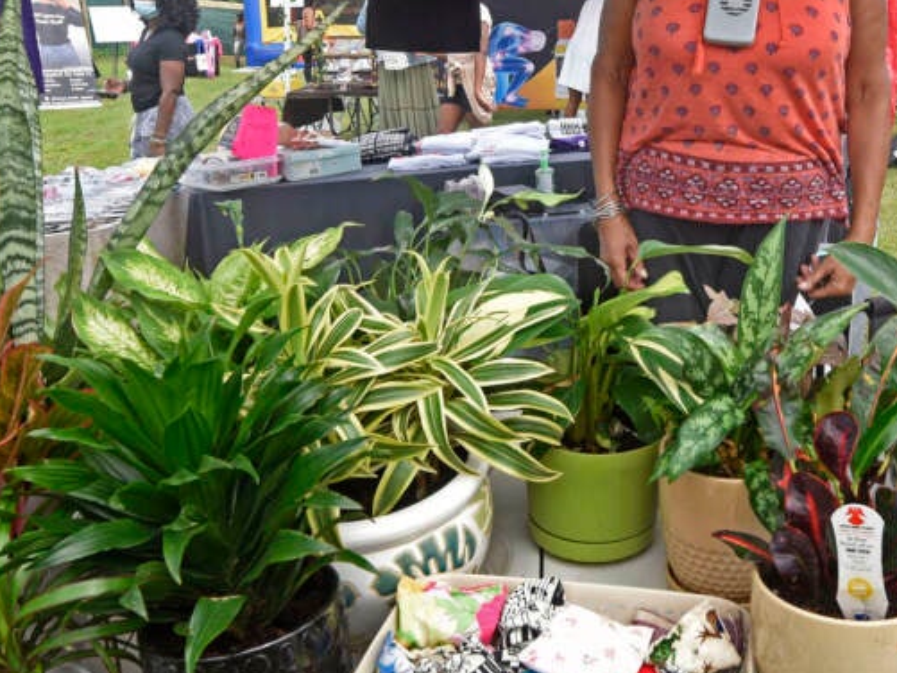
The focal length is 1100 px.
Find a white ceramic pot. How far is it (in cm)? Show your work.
Position in the image: (414, 548)
Edge pixels: (346, 609), (489, 489)
Size in pixels = sqrt((489 - 346)^2 + (609 - 489)^2) = 187 px
Real size ≈ 16.3 cm
Depth = focal length * real size / size in pixels = 1100 * 16.3 / 187 = 95.9 cm
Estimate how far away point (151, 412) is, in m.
0.739
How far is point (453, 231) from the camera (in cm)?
138.0
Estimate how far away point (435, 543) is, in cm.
96.4
